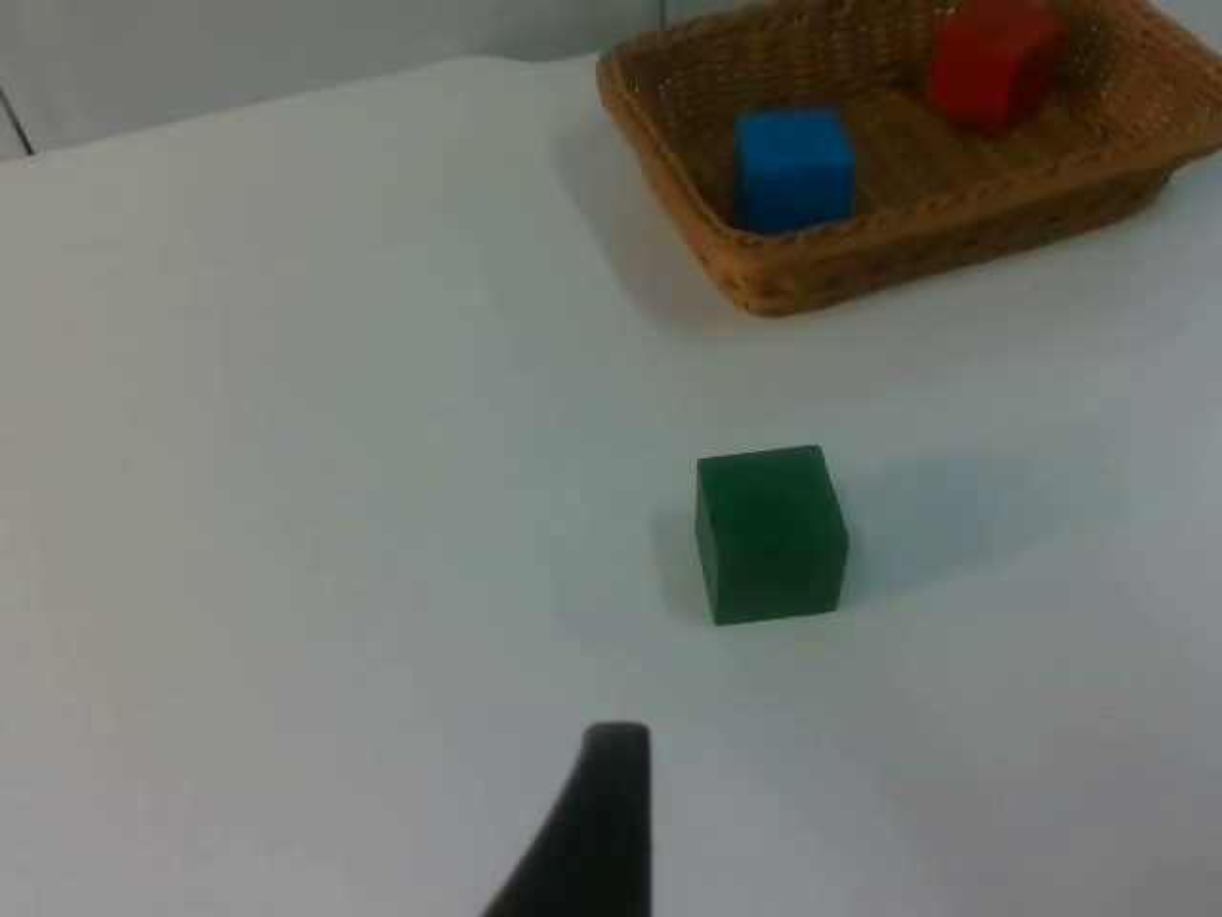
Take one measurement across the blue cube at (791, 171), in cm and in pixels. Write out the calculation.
Actual span ≈ 5.5 cm
Edges: (736, 171), (854, 171)
Span in the image = 854 − 736 = 118 px
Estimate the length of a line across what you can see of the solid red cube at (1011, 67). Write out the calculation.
Actual span ≈ 6.8 cm
Edges: (935, 46), (1055, 80)
Span in the image = √((1055 − 935)² + (80 − 46)²) = 125 px
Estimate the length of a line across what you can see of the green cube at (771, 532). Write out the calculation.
Actual span ≈ 6.4 cm
Edges: (762, 453), (781, 616)
Span in the image = √((781 − 762)² + (616 − 453)²) = 164 px
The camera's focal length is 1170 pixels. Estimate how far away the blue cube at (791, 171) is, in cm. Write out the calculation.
Depth = focal length × actual span / span in the image = 1170 × 5.5 / 118 = 54.5 cm
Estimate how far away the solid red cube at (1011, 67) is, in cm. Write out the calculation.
Depth = focal length × actual span / span in the image = 1170 × 6.8 / 125 = 63.6 cm
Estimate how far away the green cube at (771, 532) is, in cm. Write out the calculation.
Depth = focal length × actual span / span in the image = 1170 × 6.4 / 164 = 45.7 cm
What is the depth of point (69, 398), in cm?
55.6
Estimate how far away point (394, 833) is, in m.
0.41
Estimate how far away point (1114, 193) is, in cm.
58.2
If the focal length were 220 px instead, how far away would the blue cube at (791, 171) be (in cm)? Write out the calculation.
Depth = focal length × actual span / span in the image = 220 × 5.5 / 118 = 10.3 cm
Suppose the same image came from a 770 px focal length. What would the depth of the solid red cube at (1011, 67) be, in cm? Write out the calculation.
Depth = focal length × actual span / span in the image = 770 × 6.8 / 125 = 41.9 cm
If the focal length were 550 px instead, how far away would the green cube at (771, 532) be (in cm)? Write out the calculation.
Depth = focal length × actual span / span in the image = 550 × 6.4 / 164 = 21.5 cm
